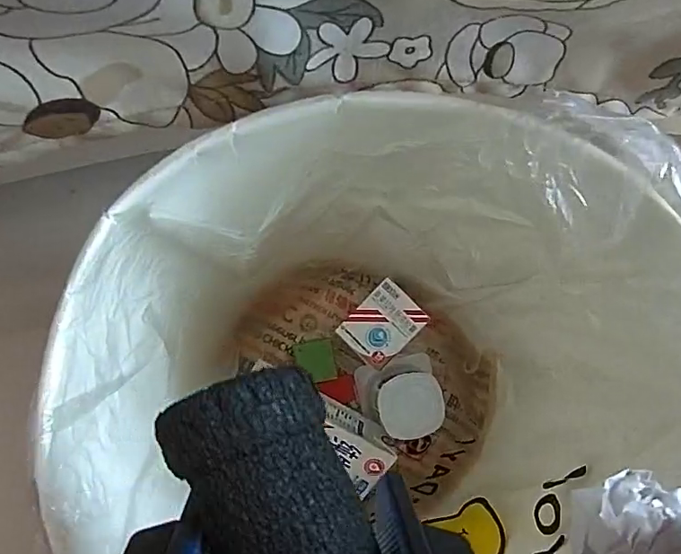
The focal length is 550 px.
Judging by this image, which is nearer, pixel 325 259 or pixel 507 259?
pixel 507 259

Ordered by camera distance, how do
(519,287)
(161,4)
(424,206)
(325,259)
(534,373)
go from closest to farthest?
(161,4) → (424,206) → (519,287) → (534,373) → (325,259)

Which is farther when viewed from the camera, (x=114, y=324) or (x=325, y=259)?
(x=325, y=259)

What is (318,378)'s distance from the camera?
0.406 metres

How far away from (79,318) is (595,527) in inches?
6.11

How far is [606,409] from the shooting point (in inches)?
9.69

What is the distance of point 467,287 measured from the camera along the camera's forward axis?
343 millimetres

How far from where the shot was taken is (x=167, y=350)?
243mm

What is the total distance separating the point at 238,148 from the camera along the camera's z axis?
0.541ft

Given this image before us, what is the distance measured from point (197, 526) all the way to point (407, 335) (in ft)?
1.032

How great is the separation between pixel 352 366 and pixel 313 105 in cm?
27.4

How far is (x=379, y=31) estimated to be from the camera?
0.156m

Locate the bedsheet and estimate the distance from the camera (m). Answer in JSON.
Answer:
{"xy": [118, 16], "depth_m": 0.117}

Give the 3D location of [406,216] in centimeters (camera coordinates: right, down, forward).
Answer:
(3.3, -3.0, 27.1)

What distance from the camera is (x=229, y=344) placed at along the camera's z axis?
38.2 cm

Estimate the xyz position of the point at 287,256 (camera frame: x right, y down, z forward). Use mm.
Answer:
(-32, -13, 336)

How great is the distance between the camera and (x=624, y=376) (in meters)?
0.230

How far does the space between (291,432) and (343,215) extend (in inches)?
7.44
